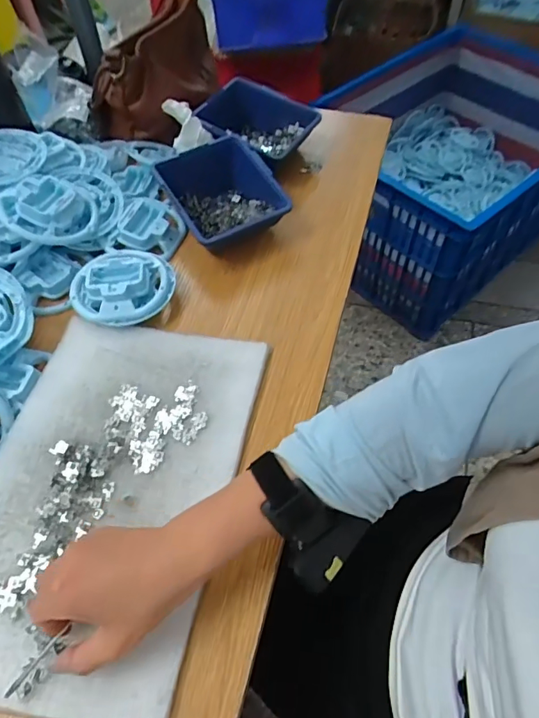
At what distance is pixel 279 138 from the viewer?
0.66 metres

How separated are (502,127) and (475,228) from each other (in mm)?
755

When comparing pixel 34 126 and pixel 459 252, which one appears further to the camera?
pixel 459 252

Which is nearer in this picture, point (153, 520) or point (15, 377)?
point (153, 520)

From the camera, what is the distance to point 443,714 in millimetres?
334

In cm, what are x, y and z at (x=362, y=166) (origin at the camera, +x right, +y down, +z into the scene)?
(13.3, -27.3, 68.8)

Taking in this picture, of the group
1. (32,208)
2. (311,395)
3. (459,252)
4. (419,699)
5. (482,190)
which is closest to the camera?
(419,699)

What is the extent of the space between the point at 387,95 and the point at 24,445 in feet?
4.72

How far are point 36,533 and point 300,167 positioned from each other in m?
0.53

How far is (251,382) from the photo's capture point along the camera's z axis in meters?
0.47

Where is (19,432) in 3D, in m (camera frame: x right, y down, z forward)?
(-0.230, 0.069, 0.439)

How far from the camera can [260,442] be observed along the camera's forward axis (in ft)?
1.43

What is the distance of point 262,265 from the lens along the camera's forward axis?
563mm

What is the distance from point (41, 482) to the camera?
412mm

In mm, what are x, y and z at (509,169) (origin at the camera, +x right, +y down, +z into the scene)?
(763, -601, 1531)

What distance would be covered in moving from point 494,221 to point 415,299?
0.27 meters

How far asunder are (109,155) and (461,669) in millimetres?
710

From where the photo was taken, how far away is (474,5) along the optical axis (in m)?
1.55

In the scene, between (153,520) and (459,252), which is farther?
(459,252)

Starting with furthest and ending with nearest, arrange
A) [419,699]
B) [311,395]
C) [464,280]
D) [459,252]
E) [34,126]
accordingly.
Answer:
1. [464,280]
2. [459,252]
3. [34,126]
4. [311,395]
5. [419,699]

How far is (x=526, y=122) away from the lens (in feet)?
4.75

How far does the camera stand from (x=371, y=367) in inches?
50.79

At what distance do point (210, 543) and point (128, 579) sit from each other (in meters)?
0.06
